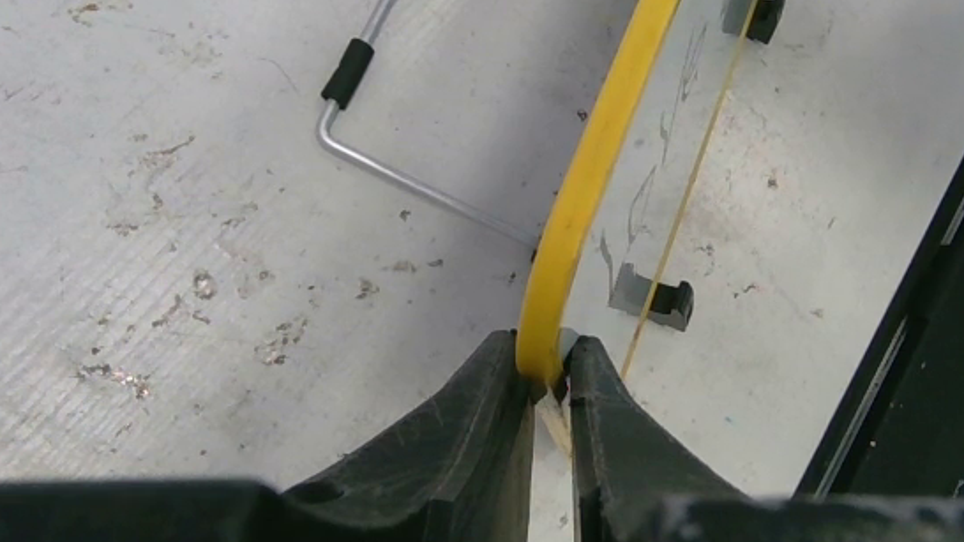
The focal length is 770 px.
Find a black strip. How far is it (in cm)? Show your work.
Location: (355, 59)
Endpoints: (334, 100), (365, 43)
Span in the image = √((365 - 334)² + (100 - 43)²) = 65 px
Actual span ≈ 2.6 cm
Distance = focal length · actual span / span in the image = 770 · 2.6 / 65 = 30.8 cm
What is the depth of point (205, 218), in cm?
26.7
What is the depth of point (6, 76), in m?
0.246
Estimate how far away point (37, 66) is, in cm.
25.0
